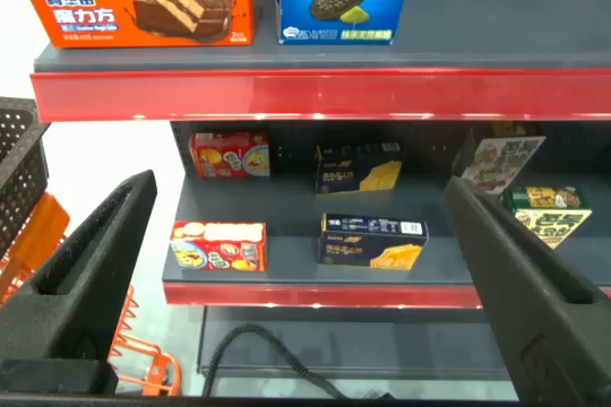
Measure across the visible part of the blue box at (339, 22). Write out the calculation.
True span ≈ 9.1 cm
Endpoints: (278, 22), (397, 22)
Span in pixels = 397 - 278 = 119 px
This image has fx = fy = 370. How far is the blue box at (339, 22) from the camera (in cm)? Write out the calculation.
Depth = focal length * true span / span in pixels = 370 * 9.1 / 119 = 28.3 cm
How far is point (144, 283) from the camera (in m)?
1.11
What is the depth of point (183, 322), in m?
1.01
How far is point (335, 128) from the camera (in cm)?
70.1
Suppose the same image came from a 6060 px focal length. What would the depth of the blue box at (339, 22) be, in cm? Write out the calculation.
Depth = focal length * true span / span in pixels = 6060 * 9.1 / 119 = 463.4 cm
